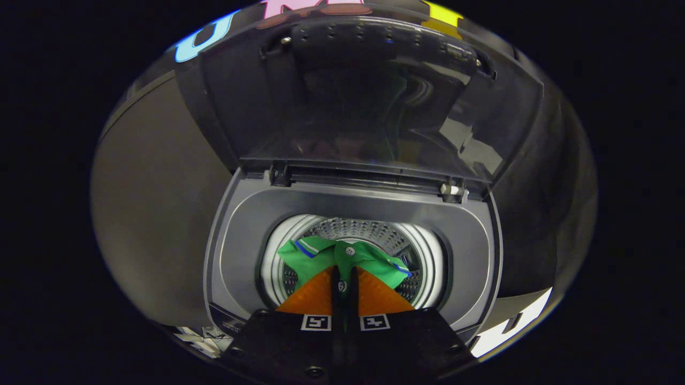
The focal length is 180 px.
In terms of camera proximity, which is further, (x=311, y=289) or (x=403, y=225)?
(x=403, y=225)

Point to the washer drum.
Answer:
[423, 251]

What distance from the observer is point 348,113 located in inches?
5.88

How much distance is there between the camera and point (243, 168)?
235 mm

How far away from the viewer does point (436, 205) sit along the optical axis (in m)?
0.20

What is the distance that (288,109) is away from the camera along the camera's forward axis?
146 mm

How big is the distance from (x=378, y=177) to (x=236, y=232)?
200mm

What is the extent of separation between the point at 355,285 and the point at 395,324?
52 millimetres

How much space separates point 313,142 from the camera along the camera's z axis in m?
0.19

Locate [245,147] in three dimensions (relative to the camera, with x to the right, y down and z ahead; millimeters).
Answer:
(-138, -81, 200)

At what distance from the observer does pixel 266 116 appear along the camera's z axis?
15.4 centimetres

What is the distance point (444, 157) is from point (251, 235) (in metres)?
0.28

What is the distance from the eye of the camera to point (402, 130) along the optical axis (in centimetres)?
16.1

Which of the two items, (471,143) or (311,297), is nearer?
(311,297)

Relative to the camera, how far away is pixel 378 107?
139 mm

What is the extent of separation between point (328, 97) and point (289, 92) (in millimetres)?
38

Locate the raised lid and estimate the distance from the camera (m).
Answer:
[375,107], 0.140 m

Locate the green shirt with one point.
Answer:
(343, 262)

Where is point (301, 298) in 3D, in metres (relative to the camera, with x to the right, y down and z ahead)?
(-0.030, 0.073, 0.093)

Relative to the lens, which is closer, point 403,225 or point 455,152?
point 455,152
